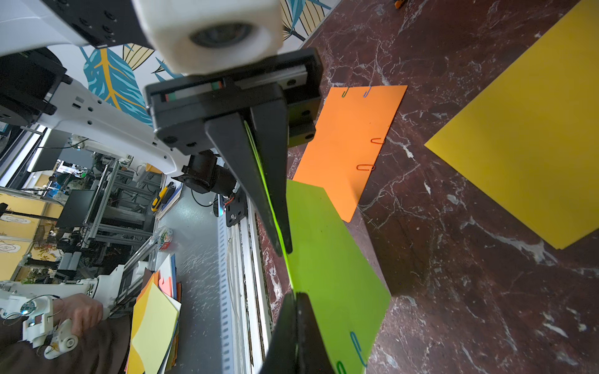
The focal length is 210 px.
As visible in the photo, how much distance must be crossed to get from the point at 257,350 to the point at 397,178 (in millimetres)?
340

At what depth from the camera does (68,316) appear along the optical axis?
0.709 m

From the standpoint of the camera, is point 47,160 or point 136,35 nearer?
point 136,35

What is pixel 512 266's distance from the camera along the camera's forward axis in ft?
0.628

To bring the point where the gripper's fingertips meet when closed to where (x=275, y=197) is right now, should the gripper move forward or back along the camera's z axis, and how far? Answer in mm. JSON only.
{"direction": "forward", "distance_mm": 20}

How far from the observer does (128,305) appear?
806 mm

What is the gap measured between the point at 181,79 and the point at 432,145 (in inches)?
11.08

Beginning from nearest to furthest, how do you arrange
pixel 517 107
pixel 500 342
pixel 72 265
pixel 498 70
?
pixel 500 342 → pixel 517 107 → pixel 498 70 → pixel 72 265

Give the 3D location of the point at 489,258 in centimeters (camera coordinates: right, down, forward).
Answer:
(18.9, 6.7, 20.2)

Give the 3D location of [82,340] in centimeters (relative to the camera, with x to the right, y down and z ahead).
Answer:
(-71.1, 49.3, 70.7)

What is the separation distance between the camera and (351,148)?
0.348 metres

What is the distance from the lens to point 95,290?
833 mm

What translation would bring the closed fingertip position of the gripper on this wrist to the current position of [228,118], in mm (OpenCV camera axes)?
(-35, -83, 15)

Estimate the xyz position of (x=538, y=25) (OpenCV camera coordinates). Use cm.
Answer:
(27.0, -16.3, 23.1)

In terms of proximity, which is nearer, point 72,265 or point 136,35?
point 136,35

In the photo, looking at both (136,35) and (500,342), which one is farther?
(500,342)

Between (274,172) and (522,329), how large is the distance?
244 mm

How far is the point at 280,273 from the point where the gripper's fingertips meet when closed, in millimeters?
292

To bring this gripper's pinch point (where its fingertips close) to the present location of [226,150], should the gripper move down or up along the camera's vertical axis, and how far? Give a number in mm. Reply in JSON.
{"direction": "up", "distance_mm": 67}

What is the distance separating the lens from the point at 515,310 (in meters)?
0.183

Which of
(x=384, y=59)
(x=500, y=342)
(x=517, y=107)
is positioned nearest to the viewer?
(x=500, y=342)

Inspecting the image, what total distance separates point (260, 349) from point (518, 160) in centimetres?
41.6

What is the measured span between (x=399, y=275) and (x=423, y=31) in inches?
13.37

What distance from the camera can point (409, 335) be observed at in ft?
0.739

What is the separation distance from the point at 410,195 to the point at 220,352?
0.428m

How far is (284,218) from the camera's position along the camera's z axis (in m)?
0.117

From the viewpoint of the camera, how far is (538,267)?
0.594 ft
